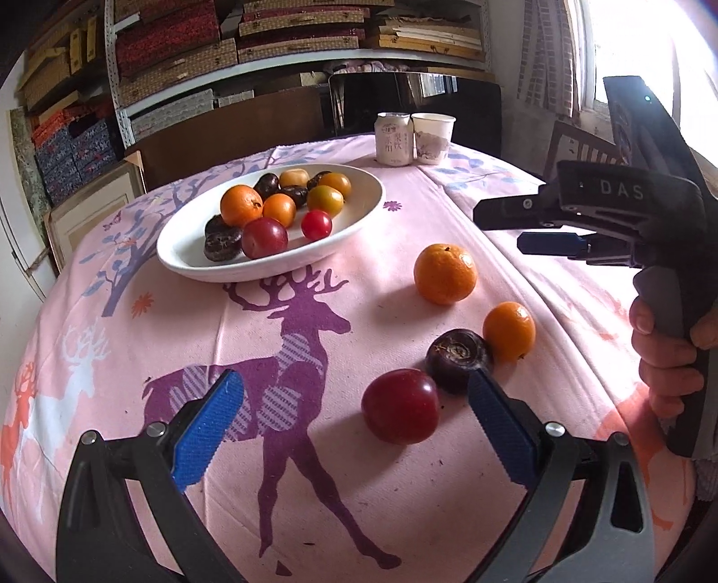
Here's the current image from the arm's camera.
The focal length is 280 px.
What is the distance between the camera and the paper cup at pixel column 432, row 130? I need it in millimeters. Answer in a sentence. Looking through the camera, the paper cup at pixel column 432, row 130 is about 370mm away.
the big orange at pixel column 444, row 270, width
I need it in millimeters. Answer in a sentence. Measured across, the big orange at pixel column 444, row 270 comes to 45mm.
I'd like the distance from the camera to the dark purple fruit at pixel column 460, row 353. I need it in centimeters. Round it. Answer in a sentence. The camera is separated from the dark purple fruit at pixel column 460, row 353 by 15cm.
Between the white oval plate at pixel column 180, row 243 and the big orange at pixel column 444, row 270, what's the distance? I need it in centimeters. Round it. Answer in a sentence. The estimated distance from the big orange at pixel column 444, row 270 to the white oval plate at pixel column 180, row 243 is 27cm.
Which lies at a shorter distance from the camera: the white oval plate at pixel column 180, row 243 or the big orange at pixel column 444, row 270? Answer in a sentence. Weighing the white oval plate at pixel column 180, row 243 against the big orange at pixel column 444, row 270 for camera distance, the nearer is the big orange.
